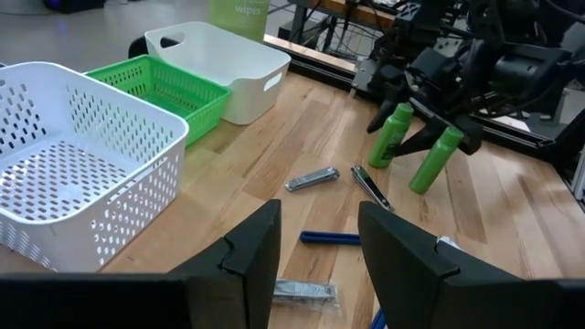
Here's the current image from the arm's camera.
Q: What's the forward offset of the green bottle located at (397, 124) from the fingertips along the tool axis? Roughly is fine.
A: 12 inches more.
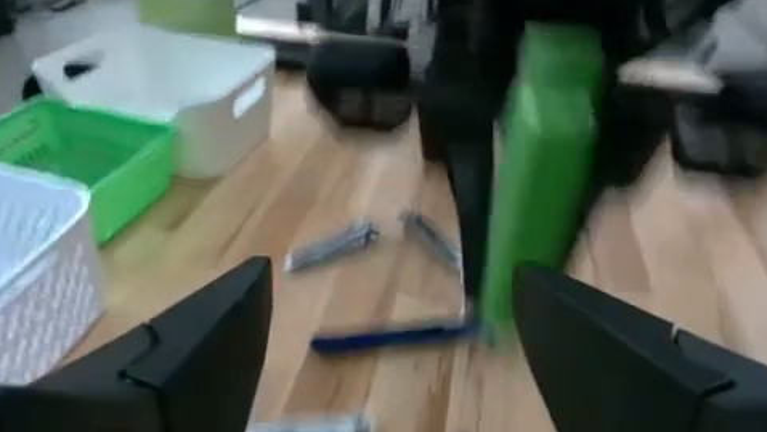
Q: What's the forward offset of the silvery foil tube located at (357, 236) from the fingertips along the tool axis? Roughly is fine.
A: 11 inches more.
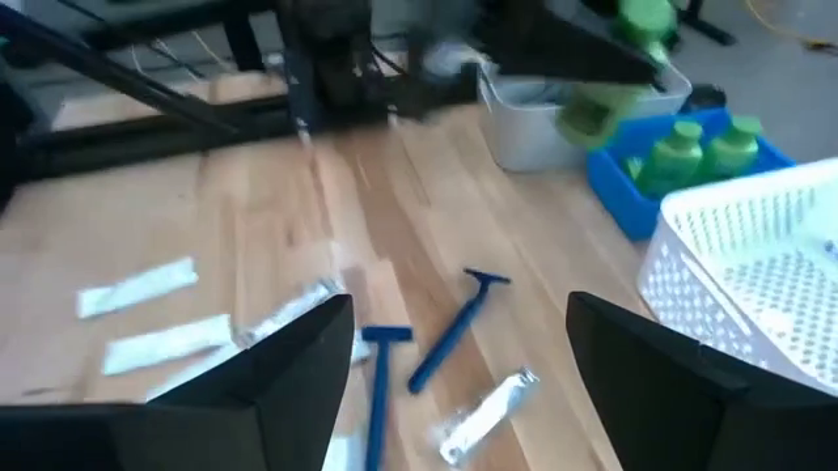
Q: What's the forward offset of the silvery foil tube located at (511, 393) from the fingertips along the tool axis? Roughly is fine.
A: 5 inches more.
